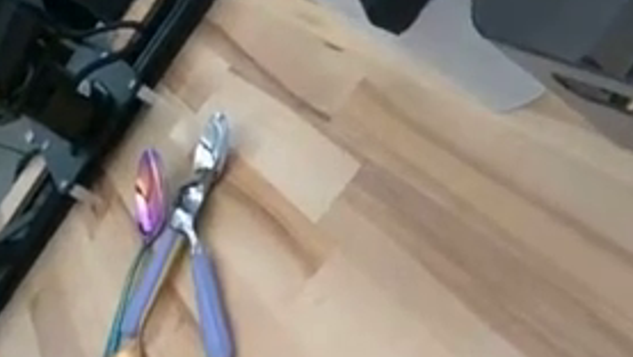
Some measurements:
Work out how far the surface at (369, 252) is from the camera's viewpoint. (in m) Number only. 0.381
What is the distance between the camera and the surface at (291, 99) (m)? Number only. 0.505
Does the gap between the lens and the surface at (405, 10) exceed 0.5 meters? Nope.
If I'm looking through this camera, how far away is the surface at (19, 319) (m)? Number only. 0.637
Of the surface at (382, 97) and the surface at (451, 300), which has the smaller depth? surface at (451, 300)
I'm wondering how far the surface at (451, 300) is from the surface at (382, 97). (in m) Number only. 0.147
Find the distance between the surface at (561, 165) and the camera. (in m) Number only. 0.334
